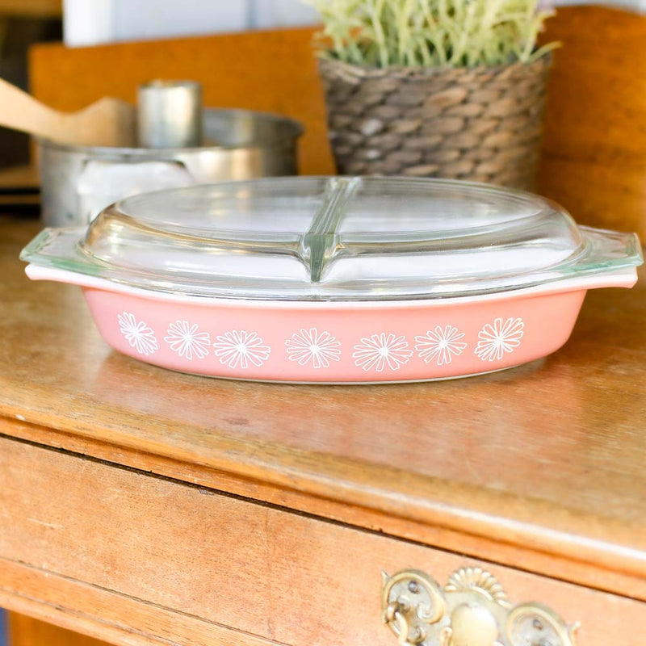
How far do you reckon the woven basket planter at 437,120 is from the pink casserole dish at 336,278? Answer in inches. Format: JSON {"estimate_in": 10.8}
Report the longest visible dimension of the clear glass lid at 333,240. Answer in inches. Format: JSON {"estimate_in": 12.5}
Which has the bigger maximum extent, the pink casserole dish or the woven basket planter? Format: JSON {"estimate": "pink casserole dish"}
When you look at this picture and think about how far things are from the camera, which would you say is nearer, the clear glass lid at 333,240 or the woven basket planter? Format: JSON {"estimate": "clear glass lid"}
